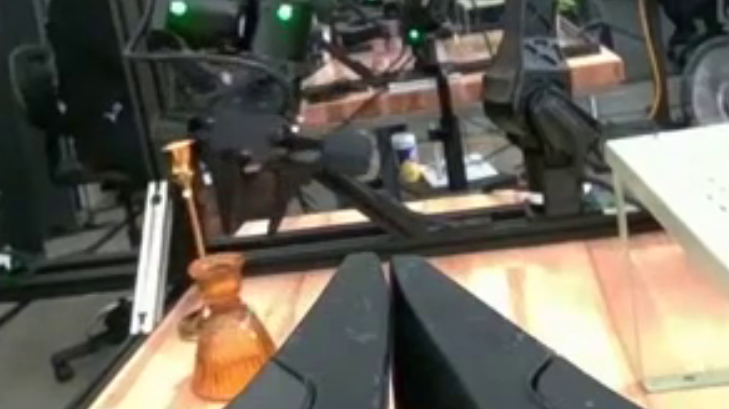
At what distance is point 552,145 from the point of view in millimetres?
728

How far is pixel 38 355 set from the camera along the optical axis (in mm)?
2715

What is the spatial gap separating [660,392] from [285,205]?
13.44 inches

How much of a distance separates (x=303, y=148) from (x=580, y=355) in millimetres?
276

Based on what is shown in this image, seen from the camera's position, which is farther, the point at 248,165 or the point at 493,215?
the point at 493,215

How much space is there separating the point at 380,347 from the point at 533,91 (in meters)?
0.665

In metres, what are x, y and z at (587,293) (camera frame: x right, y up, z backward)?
(0.163, -0.064, -0.611)

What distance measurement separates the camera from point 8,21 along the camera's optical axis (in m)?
3.329

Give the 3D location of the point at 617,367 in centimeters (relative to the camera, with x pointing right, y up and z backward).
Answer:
(15.2, -9.8, -50.4)

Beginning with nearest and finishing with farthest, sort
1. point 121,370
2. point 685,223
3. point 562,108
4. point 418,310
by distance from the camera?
point 418,310 < point 685,223 < point 121,370 < point 562,108

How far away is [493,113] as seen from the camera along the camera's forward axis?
75.5 cm

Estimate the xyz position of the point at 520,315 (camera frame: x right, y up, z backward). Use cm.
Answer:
(11.2, -8.0, -59.9)

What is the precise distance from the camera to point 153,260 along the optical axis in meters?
0.727

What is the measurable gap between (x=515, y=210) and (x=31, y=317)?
9.137 feet

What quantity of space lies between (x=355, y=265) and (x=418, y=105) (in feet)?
4.824

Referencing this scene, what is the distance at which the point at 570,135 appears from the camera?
72.3 cm

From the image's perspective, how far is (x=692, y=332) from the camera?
0.529 metres

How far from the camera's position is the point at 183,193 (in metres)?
0.749

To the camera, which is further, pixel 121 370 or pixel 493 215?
pixel 493 215

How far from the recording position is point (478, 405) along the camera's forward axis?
0.070 meters

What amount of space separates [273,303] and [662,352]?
323 millimetres

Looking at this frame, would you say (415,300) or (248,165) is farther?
(248,165)

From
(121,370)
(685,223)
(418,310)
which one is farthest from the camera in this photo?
(121,370)
